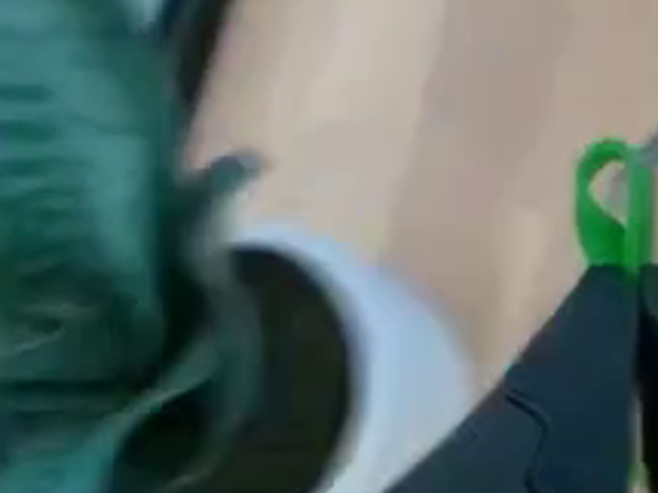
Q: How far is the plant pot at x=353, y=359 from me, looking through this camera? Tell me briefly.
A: Measured from the camera, the plant pot at x=353, y=359 is 0.279 meters away.
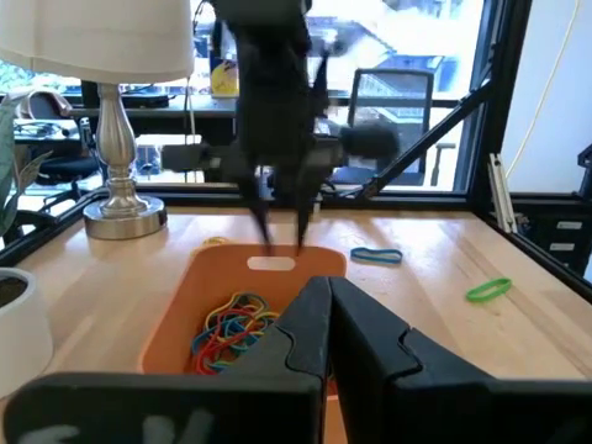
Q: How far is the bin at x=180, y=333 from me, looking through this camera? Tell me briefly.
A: Measured from the camera, the bin at x=180, y=333 is 0.312 meters away.
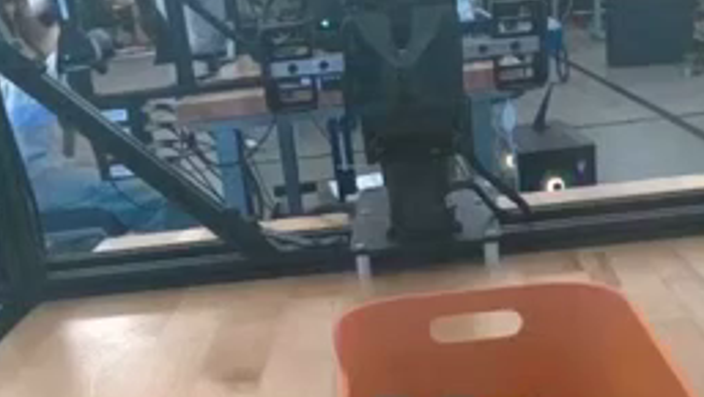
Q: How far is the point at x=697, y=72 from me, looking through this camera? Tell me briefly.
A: Measured from the camera, the point at x=697, y=72 is 4.154 meters away.
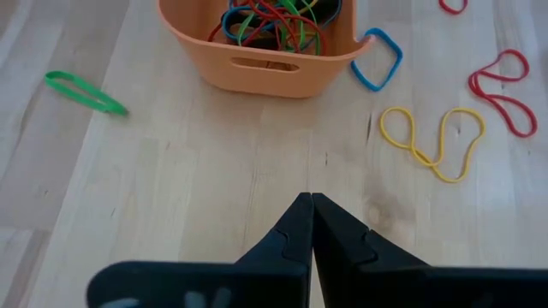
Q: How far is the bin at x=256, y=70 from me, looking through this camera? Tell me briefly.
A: Measured from the camera, the bin at x=256, y=70 is 0.196 meters away.
